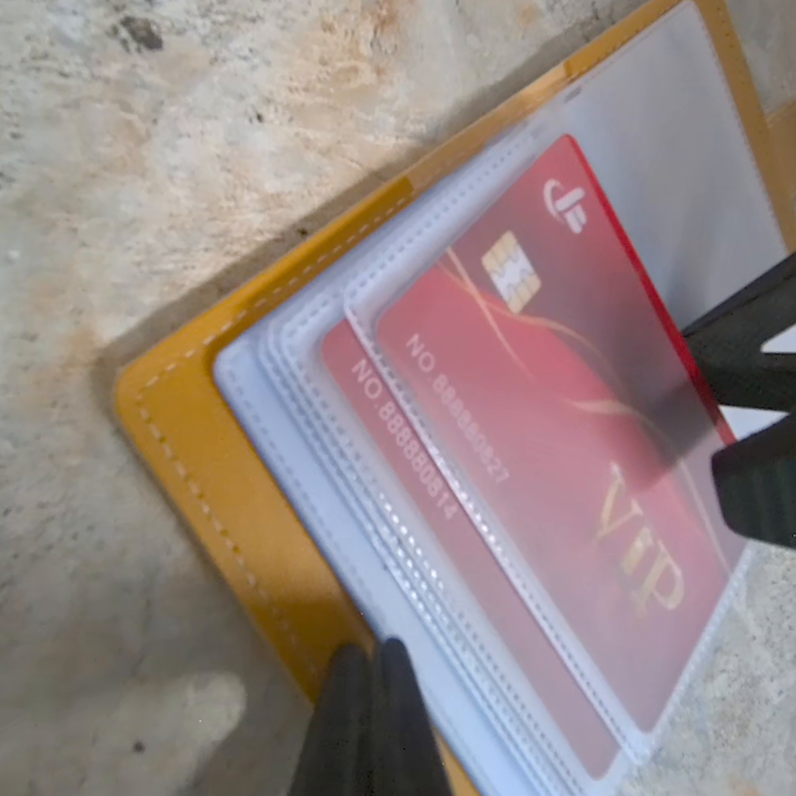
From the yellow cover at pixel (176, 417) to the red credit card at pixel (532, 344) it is 0.058 m.
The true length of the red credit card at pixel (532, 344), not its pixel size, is 0.086 m.
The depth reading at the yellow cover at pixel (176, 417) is 0.088 m.
